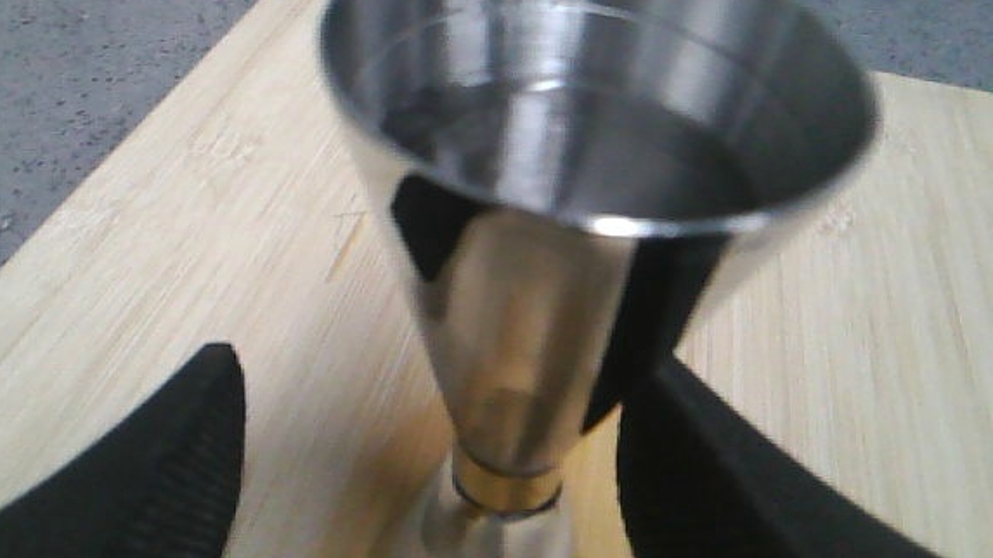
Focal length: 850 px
gap between jaw tips and the jigger? Round it. Spell it out.
Five centimetres.

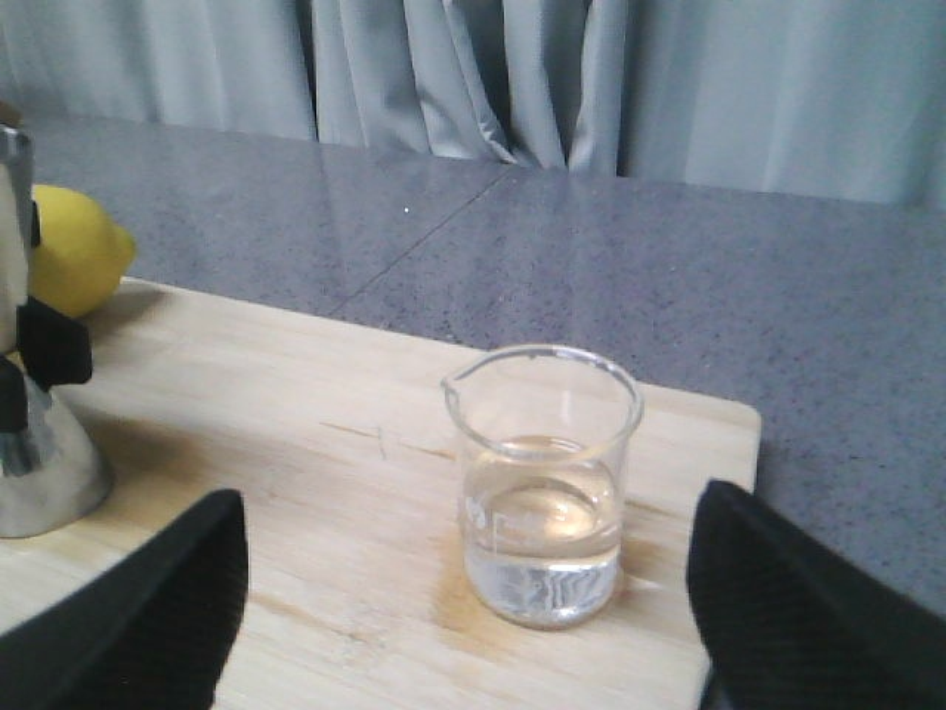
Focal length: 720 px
gap between jaw tips and the lemon? Round it. Spell it out.
Twenty-seven centimetres.

